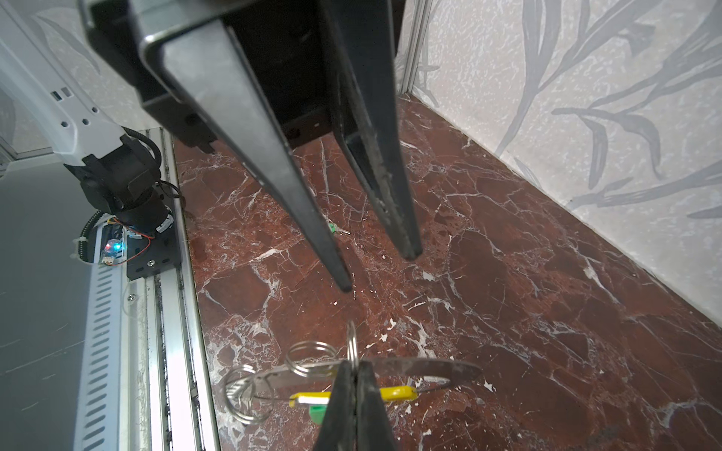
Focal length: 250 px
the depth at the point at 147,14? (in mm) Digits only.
67
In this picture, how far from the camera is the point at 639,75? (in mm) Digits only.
425
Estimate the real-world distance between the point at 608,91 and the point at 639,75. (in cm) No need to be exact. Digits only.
4
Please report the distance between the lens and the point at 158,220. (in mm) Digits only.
417
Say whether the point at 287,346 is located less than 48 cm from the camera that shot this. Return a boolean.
True
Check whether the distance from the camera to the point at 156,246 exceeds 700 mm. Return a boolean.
False
